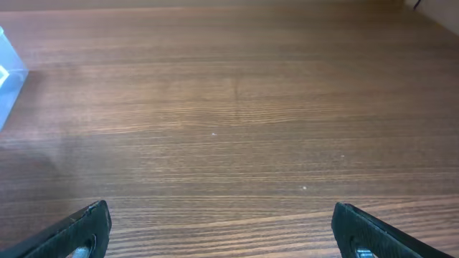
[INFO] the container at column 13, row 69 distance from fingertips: 41.5 cm
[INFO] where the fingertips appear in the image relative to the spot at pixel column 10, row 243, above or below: above
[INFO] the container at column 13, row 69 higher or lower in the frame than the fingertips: higher
